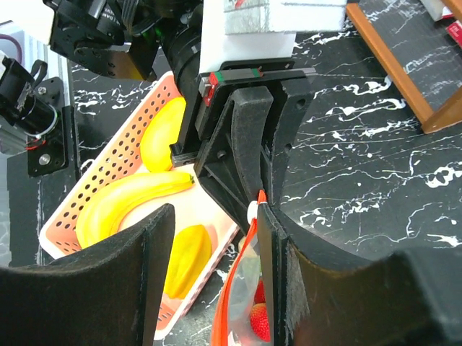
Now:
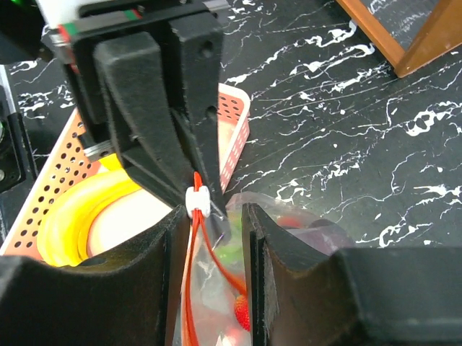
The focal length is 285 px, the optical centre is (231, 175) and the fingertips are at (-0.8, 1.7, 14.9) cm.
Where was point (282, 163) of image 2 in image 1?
[308, 192]
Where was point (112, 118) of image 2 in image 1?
[214, 138]
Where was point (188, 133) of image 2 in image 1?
[268, 161]
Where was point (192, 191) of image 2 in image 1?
[254, 204]
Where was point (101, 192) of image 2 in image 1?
[143, 190]
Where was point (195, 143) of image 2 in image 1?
[271, 169]
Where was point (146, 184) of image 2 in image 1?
[212, 193]
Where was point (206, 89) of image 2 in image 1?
[290, 131]
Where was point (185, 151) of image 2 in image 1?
[261, 173]
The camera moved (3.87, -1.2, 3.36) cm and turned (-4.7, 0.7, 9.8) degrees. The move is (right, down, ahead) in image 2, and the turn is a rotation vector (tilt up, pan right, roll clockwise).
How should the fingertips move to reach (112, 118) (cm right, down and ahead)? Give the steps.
In image 1: (214, 138)
Lens distortion: small
Corrected for the turn = (214, 138) rotated by (4.7, -0.7, -9.8) degrees = (202, 118)
Shift in x = 202 - 112 = 90 px
Pixels from centre = 202 - 231 = -29 px
Depth = (focal length * move right - pixels from centre * move ahead) / shift = (285 * 3.87 - (-29) * 3.36) / 90 = (1102.95 - (-97.44)) / 90 = 1200.39 / 90 = 13.3 cm
Right of the camera = (x - centre x) * depth / focal length = (112 - 231) * 13.3 / 285 = -5.6 cm
Down from the camera = (y - centre y) * depth / focal length = (118 - 175) * 13.3 / 285 = -2.7 cm
From the fingertips = (right, down, depth) - fingertips = (-5.6, -2.7, 13.3) - (-0.8, 1.7, 14.9) = (-4.8, -4.4, -1.6) cm
Between the fingers? no
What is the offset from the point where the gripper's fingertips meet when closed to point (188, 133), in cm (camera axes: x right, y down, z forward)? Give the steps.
In image 1: (268, 161)
Lens distortion: small
Corrected for the turn = (268, 161) rotated by (4.7, -0.7, -9.8) degrees = (260, 132)
Shift in x = 260 - 188 = 72 px
Pixels from centre = 260 - 231 = 29 px
Depth = (focal length * move right - pixels from centre * move ahead) / shift = (285 * 3.87 - 29 * 3.36) / 72 = (1102.95 - 97.44) / 72 = 1005.51 / 72 = 14.0 cm
Right of the camera = (x - centre x) * depth / focal length = (188 - 231) * 14.0 / 285 = -2.1 cm
Down from the camera = (y - centre y) * depth / focal length = (133 - 175) * 14.0 / 285 = -2.1 cm
From the fingertips = (right, down, depth) - fingertips = (-2.1, -2.1, 14.0) - (-0.8, 1.7, 14.9) = (-1.3, -3.8, -0.9) cm
Between the fingers? no
